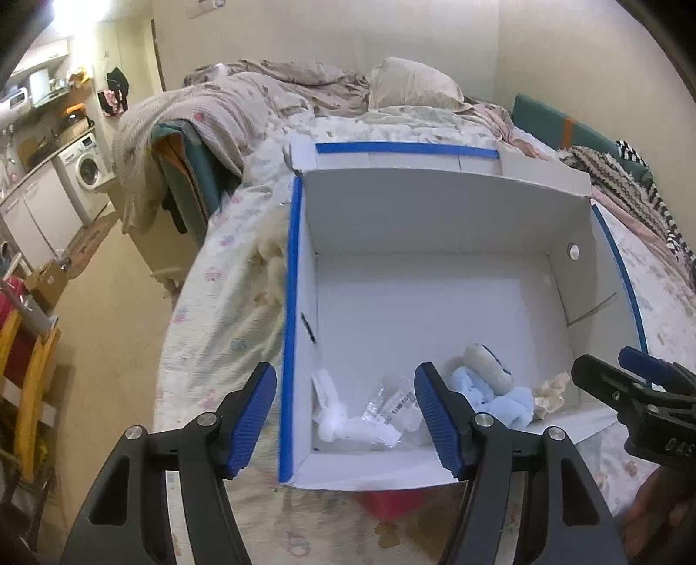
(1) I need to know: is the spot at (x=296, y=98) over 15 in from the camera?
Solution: yes
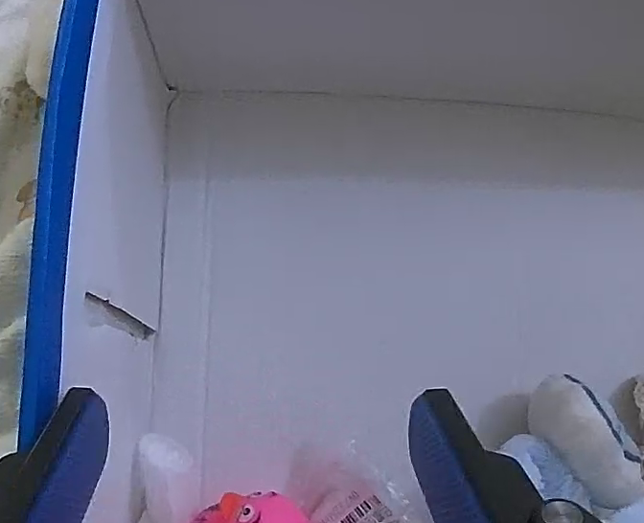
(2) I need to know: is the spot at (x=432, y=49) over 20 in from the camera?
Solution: no
